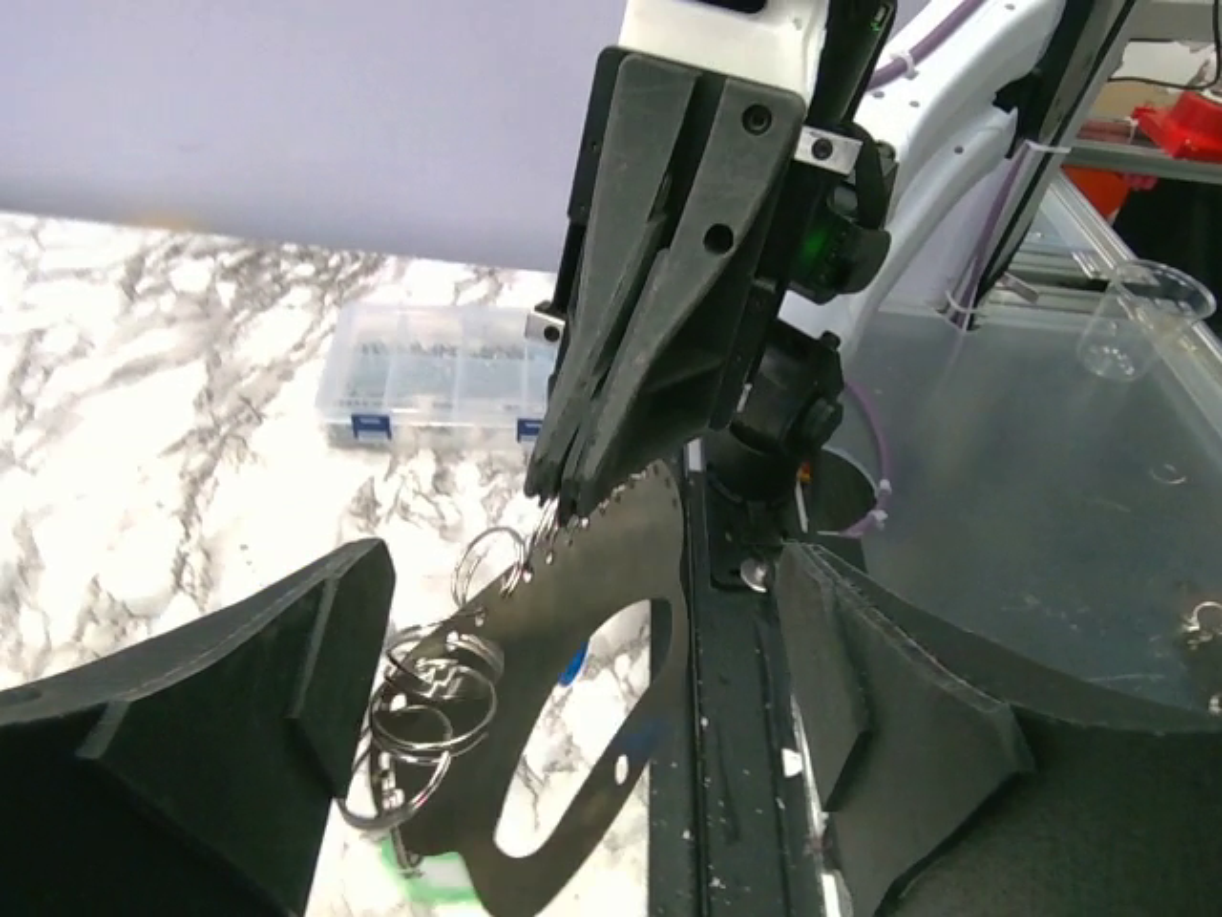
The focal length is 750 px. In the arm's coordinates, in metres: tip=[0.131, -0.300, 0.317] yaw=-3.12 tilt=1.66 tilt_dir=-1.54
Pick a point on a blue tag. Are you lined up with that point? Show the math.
Blue tag: pixel (367, 425)
Where the gripper would land if lowered vertically: below the image
Offset right in the image ≈ -0.153 m
Offset up in the image ≈ 0.310 m
Image right, in the arm's axes = (cos(yaw), sin(yaw)) = (cos(-3.12), sin(-3.12)) = (-1.000, -0.022)
Image up, in the arm's axes = (-sin(yaw), cos(yaw)) = (0.022, -1.000)
Move = offset right * image right + offset up * image up = -0.153 * (-1.000, -0.022) + 0.310 * (0.022, -1.000) = (0.160, -0.307) m
Target = tip + move = (0.131, -0.300) + (0.160, -0.307) = (0.291, -0.607) m
Length of the move = sqrt(0.160^2 + (-0.307)^2) = 0.346 m
Lined up (within 0.02 m)? 0.346 >= 0.02, so no
